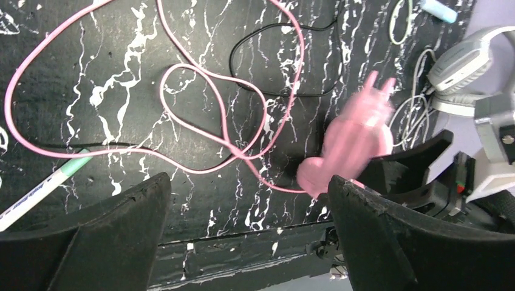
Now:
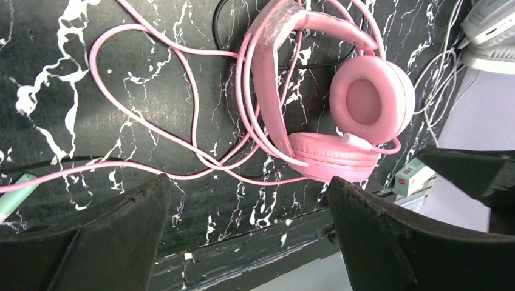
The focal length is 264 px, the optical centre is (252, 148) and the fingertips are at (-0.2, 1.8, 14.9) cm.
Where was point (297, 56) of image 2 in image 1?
[289, 86]
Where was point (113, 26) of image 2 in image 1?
[160, 53]
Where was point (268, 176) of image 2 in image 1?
[262, 183]
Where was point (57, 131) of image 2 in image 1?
[111, 120]
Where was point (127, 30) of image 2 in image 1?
[169, 56]
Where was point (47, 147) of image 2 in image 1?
[102, 131]
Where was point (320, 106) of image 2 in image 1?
[307, 128]
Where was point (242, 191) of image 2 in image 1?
[240, 192]
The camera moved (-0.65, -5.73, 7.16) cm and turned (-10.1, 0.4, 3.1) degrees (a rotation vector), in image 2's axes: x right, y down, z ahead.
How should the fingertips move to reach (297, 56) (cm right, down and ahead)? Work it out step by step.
Same point in image 1: (289, 86)
Lens distortion: small
Without the rotation = (289, 86) rotated by (10.1, -0.4, -3.1) degrees = (284, 32)
Disparity in y = 32 − 56 = -24 px
Pixels from centre = 32 − 148 = -116 px
Depth = (focal length × move down − pixels from centre × move ahead) / disparity = (264 × (-5.73) − (-116) × 7.16) / (-24) = (-1512.72 − (-830.56)) / (-24) = -682.16 / (-24) = 28.4 cm
Right of the camera ≈ 4.9 cm
Down from the camera ≈ -10.0 cm
From the fingertips = (right, down, depth) − fingertips = (4.9, -10.0, 28.4) − (-0.2, 1.8, 14.9) = (5.1, -11.8, 13.5) cm
Between the fingers? no
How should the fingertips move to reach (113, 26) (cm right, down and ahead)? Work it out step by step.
Same point in image 1: (160, 53)
Lens distortion: small
Without the rotation = (160, 53) rotated by (10.1, -0.4, -3.1) degrees = (143, 2)
Disparity in x = 143 − 113 = 30 px
Pixels from centre = 143 − 252 = -109 px
Depth = (focal length × move right − pixels from centre × move ahead) / disparity = (264 × (-0.65) − (-109) × 7.16) / 30 = (-171.6 − (-780.44)) / 30 = 608.84 / 30 = 20.3 cm
Right of the camera ≈ -10.9 cm
Down from the camera ≈ -9.5 cm
From the fingertips = (right, down, depth) − fingertips = (-10.9, -9.5, 20.3) − (-0.2, 1.8, 14.9) = (-10.7, -11.3, 5.4) cm
Between the fingers? no
